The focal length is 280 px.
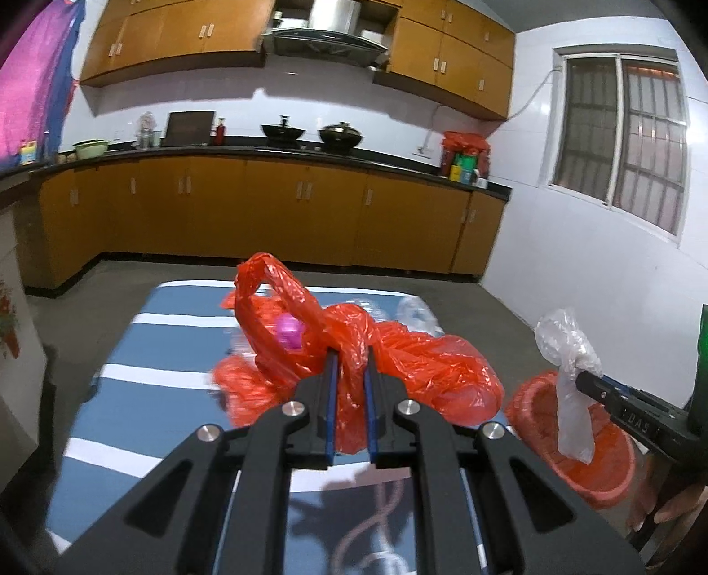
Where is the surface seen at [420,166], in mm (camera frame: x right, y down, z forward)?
(575, -1040, 2165)

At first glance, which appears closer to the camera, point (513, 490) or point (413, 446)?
point (513, 490)

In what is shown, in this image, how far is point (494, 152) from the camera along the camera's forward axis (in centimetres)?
197.9

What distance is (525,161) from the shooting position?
164.9 centimetres

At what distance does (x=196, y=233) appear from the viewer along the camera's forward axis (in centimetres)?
152.6

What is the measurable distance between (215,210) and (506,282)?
2118 millimetres

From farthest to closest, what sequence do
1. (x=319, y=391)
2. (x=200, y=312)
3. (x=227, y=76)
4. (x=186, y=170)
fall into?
(x=227, y=76) → (x=186, y=170) → (x=200, y=312) → (x=319, y=391)

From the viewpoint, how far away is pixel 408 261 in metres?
1.955

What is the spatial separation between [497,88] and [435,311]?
1923mm

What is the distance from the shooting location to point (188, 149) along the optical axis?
1.279m

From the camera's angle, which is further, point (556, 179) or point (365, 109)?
point (365, 109)

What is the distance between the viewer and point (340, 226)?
172.7cm

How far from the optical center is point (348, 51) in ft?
4.600

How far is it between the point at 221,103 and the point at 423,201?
171.4cm

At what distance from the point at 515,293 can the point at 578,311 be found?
58.9cm

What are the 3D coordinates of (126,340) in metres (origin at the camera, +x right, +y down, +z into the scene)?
(-0.340, 0.080, 0.304)

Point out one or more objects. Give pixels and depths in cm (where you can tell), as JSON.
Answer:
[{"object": "blue striped table", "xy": [172, 350], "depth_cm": 32.0}, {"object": "crumpled orange plastic bag", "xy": [409, 354]}, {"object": "orange bin", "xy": [610, 462]}]

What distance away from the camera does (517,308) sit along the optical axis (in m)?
1.781
